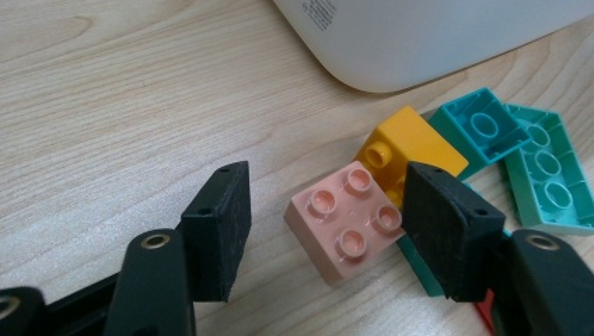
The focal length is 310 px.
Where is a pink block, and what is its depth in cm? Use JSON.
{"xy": [343, 219], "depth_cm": 10.4}
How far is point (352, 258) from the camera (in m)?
0.097
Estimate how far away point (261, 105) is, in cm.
14.2
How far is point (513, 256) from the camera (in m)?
0.062
